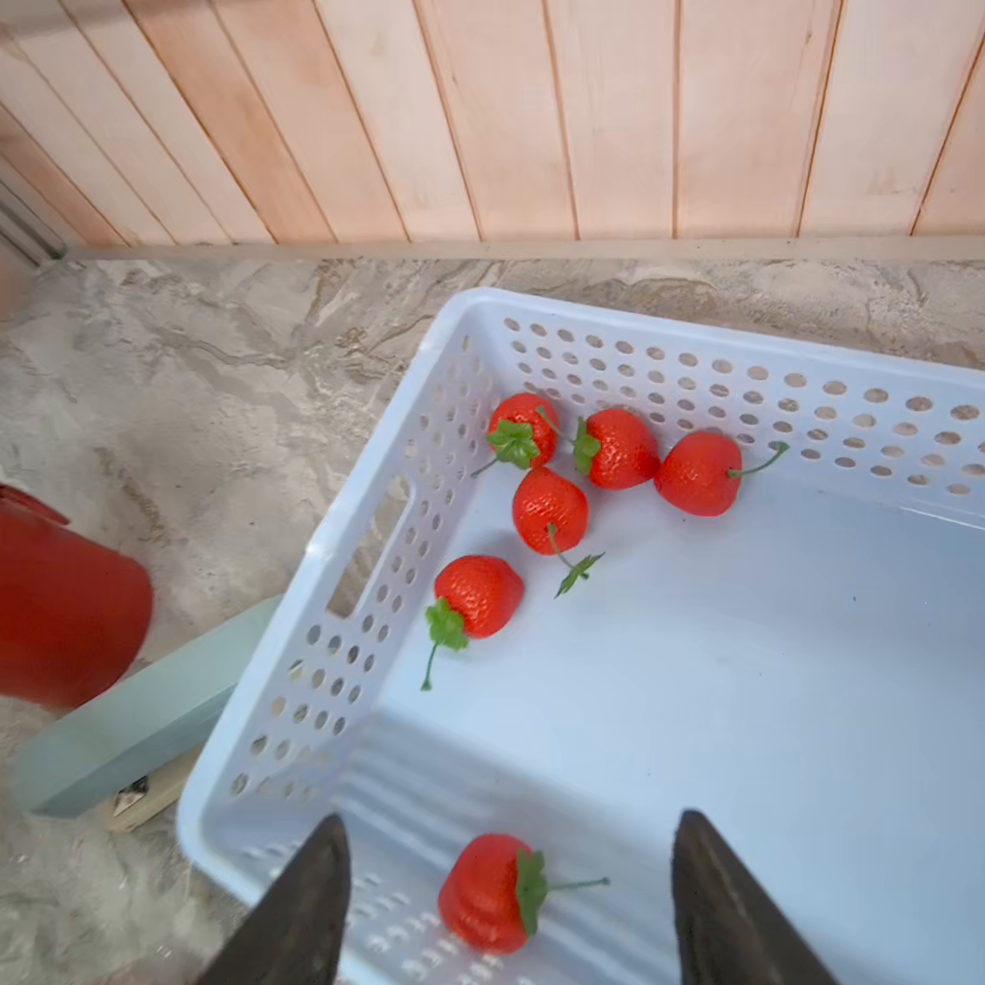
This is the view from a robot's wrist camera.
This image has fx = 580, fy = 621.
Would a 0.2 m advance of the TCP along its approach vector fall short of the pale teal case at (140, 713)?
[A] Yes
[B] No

B

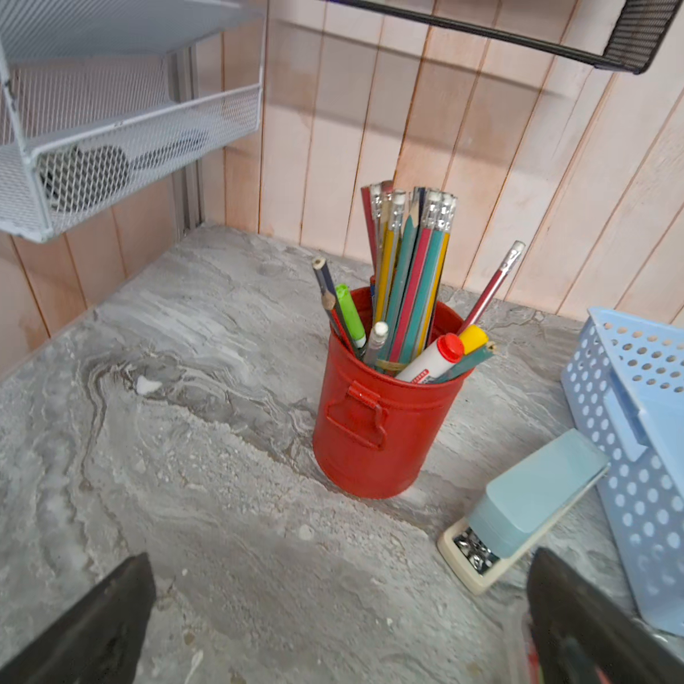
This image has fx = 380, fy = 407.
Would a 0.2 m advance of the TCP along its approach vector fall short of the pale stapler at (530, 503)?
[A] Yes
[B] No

B

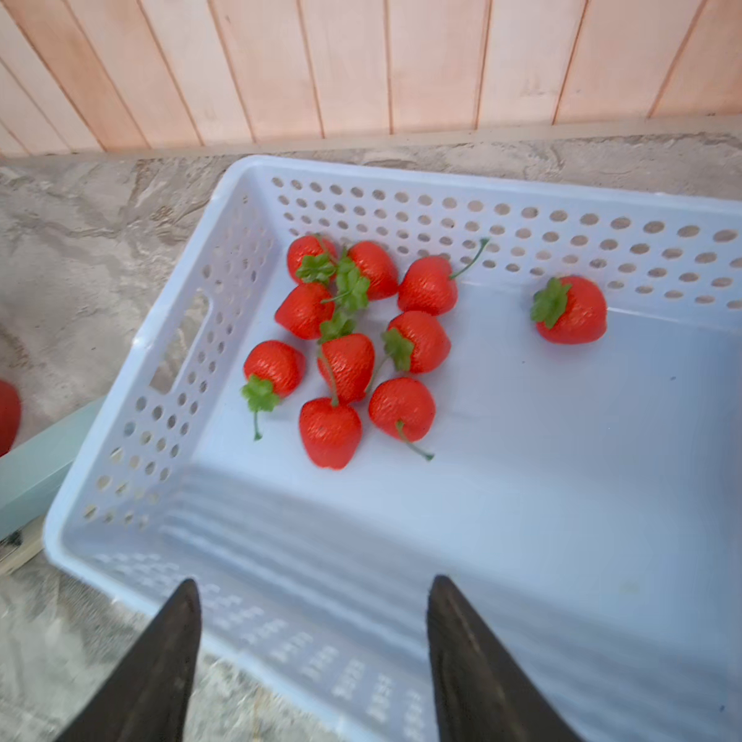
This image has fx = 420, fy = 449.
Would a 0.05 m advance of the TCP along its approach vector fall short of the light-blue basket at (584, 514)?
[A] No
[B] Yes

B

